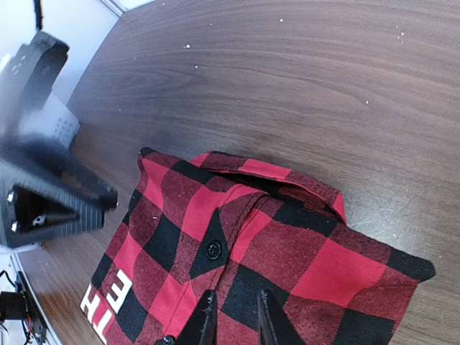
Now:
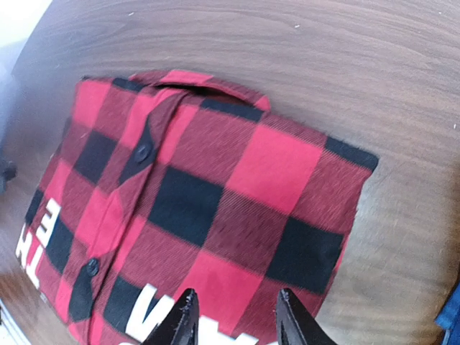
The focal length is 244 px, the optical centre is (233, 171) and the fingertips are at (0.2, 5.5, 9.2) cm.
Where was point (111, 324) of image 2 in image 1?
out of view
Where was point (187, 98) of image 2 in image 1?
[261, 202]
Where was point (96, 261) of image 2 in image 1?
[172, 338]
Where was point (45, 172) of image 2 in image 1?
[112, 240]
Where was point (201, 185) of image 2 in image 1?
[270, 287]
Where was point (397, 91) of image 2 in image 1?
[454, 174]
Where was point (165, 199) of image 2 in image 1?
[237, 294]
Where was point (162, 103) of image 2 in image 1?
[234, 202]
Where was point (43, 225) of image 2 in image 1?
[113, 292]
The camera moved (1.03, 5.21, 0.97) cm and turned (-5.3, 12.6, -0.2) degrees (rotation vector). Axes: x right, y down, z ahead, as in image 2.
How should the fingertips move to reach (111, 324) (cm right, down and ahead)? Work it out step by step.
Match in image 1: out of view, so can't triangulate
Depth by eye ≈ 12.1 cm
Right of the camera ≈ -7.8 cm
Down from the camera ≈ 9.8 cm
From the fingertips = (right, down, depth) - fingertips = (-7.8, 9.8, 12.1) - (0.2, 5.5, 9.2) = (-8.0, 4.3, 2.9) cm
Between the fingers? no
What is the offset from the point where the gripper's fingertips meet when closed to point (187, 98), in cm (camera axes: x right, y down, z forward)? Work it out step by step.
Match in image 1: (261, 202)
Lens distortion: small
With the camera's turn undone = (261, 202) rotated by (5.3, -12.6, 0.2) degrees = (207, 179)
Shift in y = 179 - 98 = 81 px
Pixels from centre = 179 - 171 = 8 px
Depth = (focal length × move down - pixels from centre × move ahead) / shift = (244 × 5.21 - 8 × 0.97) / 81 = (1271.24 - 7.76) / 81 = 1263.48 / 81 = 15.6 cm
Right of the camera ≈ -3.1 cm
Down from the camera ≈ -4.8 cm
From the fingertips = (right, down, depth) - fingertips = (-3.1, -4.8, 15.6) - (0.2, 5.5, 9.2) = (-3.3, -10.3, 6.4) cm
Between the fingers? no
